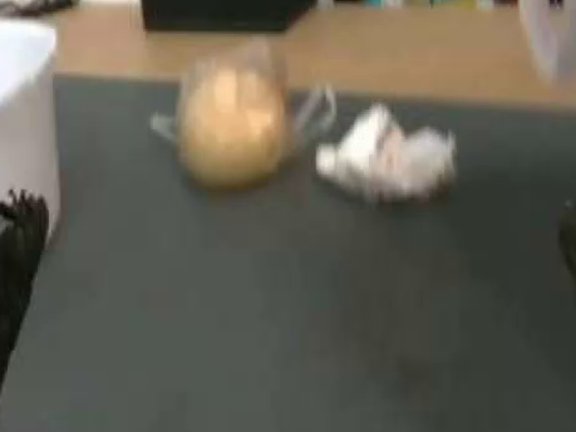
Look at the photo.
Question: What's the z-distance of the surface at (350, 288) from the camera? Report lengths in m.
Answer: 0.349 meters.

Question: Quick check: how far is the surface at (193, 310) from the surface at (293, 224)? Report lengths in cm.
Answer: 8.9 centimeters.

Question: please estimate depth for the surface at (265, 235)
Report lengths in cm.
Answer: 39.2 centimeters.

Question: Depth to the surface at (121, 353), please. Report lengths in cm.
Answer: 31.7 centimeters.

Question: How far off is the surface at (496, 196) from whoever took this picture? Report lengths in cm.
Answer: 40.8 centimeters.

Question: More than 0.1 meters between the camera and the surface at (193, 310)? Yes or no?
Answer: Yes.

